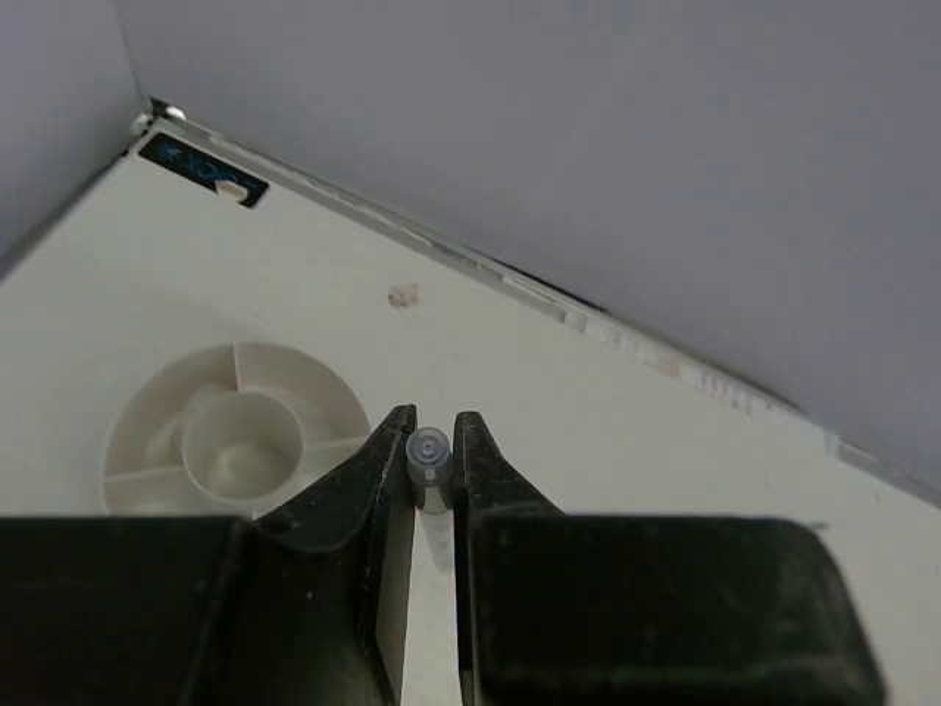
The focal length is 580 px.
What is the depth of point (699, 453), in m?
0.530
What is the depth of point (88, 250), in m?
0.450
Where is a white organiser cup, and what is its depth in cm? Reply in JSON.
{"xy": [243, 440], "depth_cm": 33.3}
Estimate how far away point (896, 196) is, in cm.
38.4
